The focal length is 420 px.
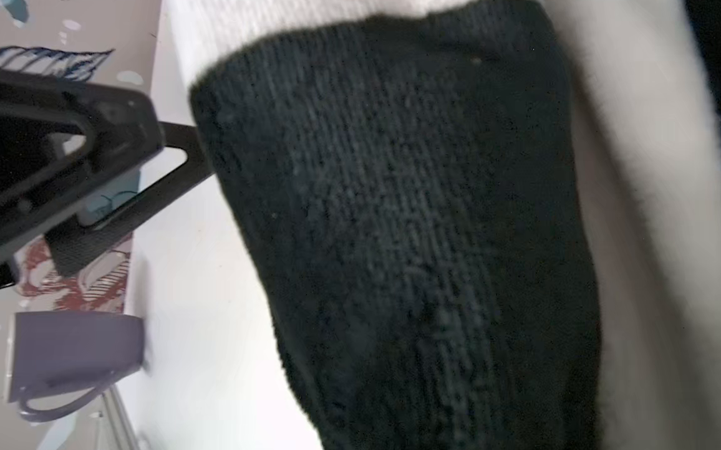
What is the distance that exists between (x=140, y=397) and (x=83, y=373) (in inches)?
2.43

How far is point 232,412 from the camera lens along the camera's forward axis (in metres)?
0.307

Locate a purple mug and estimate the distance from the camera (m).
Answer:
(70, 355), 0.495 m

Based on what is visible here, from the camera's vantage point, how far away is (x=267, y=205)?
0.084m

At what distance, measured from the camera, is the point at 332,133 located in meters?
0.079

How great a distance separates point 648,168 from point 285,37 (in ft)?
0.286

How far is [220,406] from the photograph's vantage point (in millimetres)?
326

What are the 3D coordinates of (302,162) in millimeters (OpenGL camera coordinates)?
(-10, 10, -80)

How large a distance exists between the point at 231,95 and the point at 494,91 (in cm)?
5.0

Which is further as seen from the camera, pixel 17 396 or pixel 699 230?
pixel 17 396

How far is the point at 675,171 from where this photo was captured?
0.087 meters

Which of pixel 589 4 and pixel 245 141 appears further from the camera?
pixel 589 4

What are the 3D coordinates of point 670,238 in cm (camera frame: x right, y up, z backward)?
(7.5, -0.3, -8.8)

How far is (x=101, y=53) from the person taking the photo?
2.109 ft

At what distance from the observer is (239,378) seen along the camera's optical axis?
0.303 metres

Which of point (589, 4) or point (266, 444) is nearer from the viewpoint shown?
point (589, 4)

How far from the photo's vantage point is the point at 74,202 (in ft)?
0.423

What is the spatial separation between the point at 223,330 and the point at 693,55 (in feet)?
1.043
